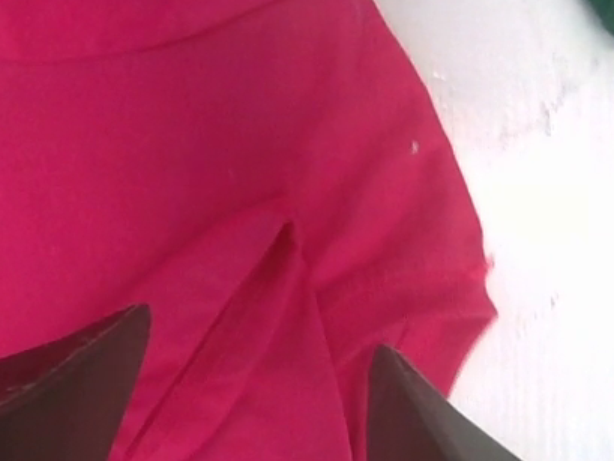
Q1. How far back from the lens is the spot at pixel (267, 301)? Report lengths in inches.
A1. around 9.4 in

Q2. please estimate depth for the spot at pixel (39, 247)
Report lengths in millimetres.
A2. around 226 mm

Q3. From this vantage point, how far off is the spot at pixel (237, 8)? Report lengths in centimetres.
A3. around 22.7 cm

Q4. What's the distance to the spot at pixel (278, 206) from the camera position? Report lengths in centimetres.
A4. around 23.7 cm

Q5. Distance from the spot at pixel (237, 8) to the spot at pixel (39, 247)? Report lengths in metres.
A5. around 0.123 m

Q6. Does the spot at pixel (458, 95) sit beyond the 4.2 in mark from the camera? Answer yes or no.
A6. yes

